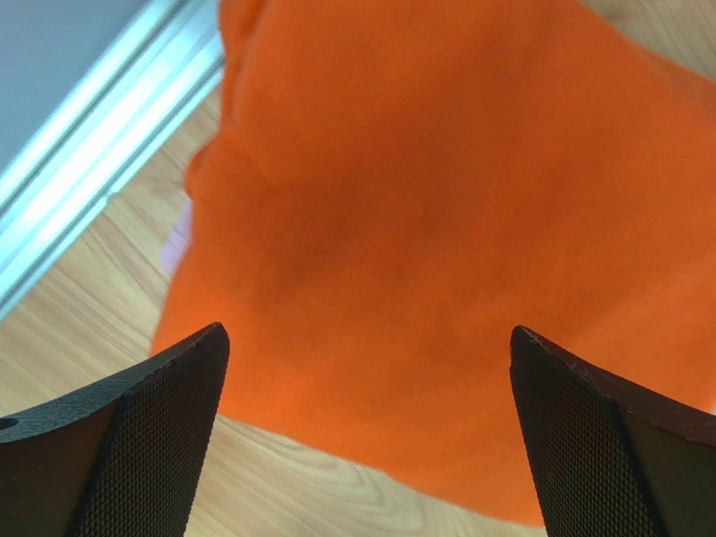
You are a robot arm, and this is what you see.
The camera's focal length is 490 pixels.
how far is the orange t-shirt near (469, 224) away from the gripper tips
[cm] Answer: About 8.8 cm
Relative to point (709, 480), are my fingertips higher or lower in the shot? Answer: Higher
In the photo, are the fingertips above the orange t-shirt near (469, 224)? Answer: No
